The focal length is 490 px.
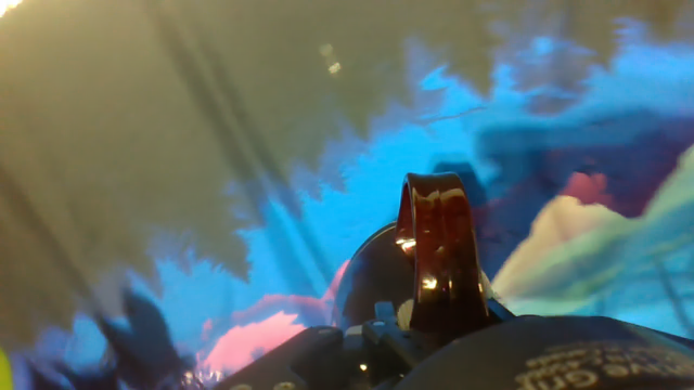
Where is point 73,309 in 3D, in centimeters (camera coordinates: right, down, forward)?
(-28.3, 11.3, 49.7)

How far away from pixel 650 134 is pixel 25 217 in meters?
0.573

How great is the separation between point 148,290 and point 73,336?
100 mm

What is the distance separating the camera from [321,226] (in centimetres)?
45.4

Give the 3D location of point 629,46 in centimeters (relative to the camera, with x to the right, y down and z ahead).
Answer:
(22.1, -12.1, 39.5)

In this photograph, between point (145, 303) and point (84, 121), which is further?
point (145, 303)

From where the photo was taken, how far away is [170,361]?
0.501 metres

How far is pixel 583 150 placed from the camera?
0.417m

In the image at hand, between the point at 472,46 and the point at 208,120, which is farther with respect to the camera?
the point at 208,120

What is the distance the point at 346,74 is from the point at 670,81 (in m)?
0.264

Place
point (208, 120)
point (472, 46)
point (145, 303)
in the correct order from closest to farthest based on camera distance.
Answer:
1. point (472, 46)
2. point (208, 120)
3. point (145, 303)

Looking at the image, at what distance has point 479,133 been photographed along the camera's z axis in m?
0.421

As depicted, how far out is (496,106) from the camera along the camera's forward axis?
0.414m

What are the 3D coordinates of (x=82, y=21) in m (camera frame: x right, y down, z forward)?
(-0.235, -0.152, 0.426)

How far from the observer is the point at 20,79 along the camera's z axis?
444 mm

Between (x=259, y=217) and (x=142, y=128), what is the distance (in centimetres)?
13.2

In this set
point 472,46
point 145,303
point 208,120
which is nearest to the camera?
point 472,46

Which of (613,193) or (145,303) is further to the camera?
(145,303)

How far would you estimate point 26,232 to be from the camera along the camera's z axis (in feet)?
1.575

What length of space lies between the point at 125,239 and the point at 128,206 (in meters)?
0.034

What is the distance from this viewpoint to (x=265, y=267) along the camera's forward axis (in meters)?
0.468

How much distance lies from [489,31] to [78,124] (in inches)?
14.62

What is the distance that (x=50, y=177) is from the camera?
465mm
